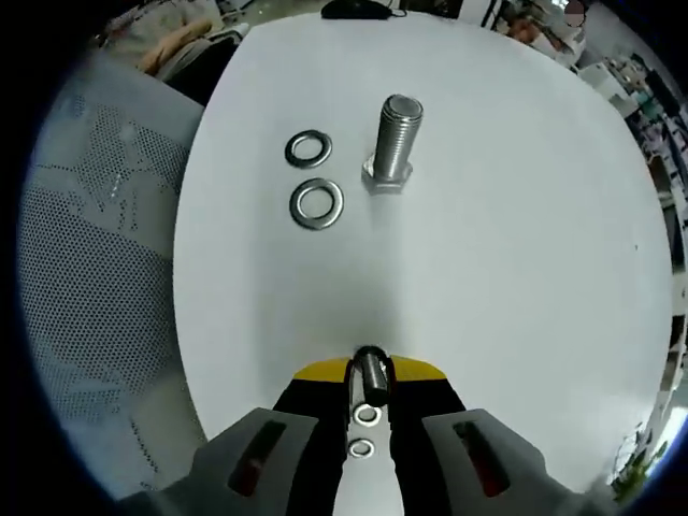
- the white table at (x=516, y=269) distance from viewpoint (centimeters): 15
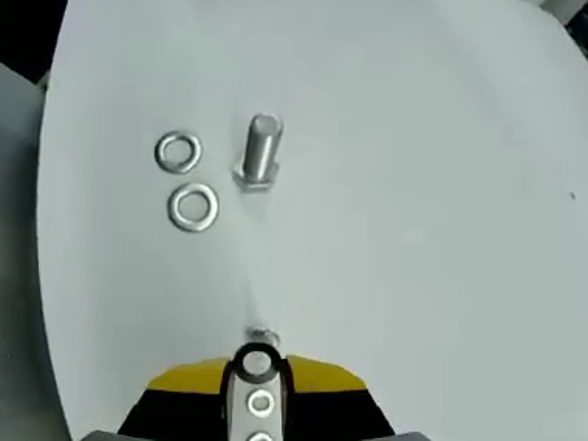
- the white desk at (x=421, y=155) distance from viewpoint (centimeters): 29
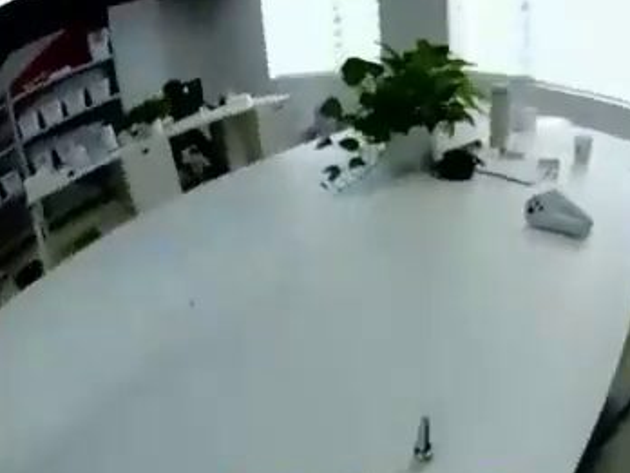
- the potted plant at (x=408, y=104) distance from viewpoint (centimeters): 93
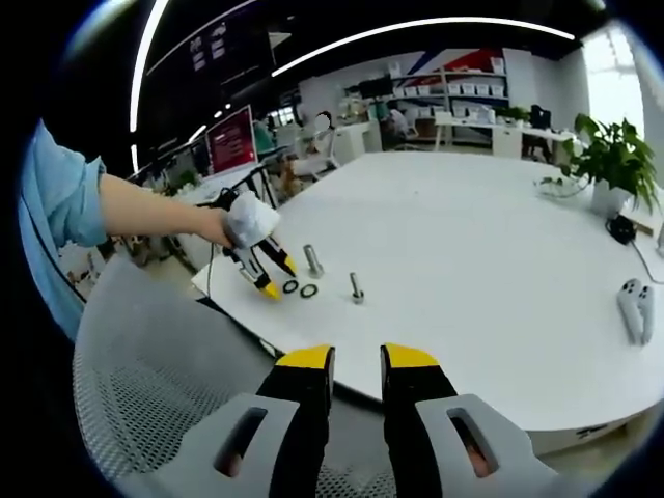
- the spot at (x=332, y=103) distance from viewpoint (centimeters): 492
